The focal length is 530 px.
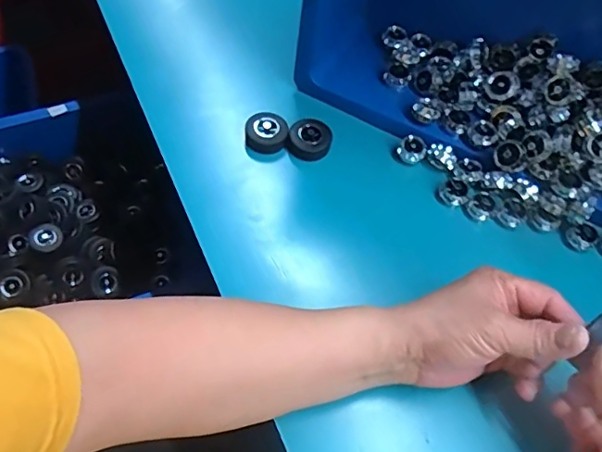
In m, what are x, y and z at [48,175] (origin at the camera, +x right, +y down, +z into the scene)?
(-0.335, -0.067, 0.706)

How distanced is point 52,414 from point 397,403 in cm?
21.2

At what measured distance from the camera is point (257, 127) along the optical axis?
0.47 meters

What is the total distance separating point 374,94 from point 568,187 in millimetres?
190

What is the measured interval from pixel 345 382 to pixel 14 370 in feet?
0.62

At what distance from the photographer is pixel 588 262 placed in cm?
44.4

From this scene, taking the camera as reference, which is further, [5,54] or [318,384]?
[5,54]

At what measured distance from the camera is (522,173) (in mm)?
455

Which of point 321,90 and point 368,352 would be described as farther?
point 321,90

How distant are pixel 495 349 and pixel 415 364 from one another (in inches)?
1.94

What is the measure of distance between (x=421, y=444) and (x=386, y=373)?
5.6cm

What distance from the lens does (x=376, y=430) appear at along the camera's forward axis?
0.35 metres

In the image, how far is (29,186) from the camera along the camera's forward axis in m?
0.69

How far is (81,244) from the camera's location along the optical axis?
642 millimetres

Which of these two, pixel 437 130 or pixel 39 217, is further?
pixel 39 217

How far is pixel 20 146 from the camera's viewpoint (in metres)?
0.70

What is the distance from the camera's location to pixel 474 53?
0.49 meters

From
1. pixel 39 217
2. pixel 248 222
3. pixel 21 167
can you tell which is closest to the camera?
pixel 248 222

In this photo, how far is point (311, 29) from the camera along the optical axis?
0.47m

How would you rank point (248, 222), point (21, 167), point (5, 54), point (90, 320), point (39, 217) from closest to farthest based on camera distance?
1. point (90, 320)
2. point (248, 222)
3. point (39, 217)
4. point (21, 167)
5. point (5, 54)

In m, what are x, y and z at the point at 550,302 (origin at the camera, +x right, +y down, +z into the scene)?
(0.157, 0.048, 0.336)

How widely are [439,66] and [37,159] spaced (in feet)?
1.71

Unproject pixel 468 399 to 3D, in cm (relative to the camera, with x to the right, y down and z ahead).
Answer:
(11.4, 11.9, 36.4)
